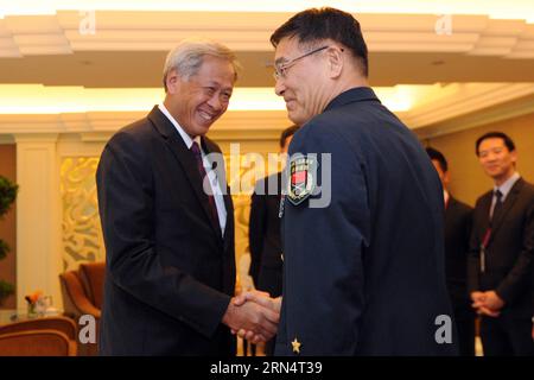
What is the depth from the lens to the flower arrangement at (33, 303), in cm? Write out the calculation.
Edges: (34, 291), (34, 314)
Physical size across the view ≈ 17.6 cm
Size in pixels = 314 - 291 = 23 px
Focal length ≈ 670 px
Distance from the camera = focal length · physical size / size in pixels = 670 · 17.6 / 23 = 512.7 cm
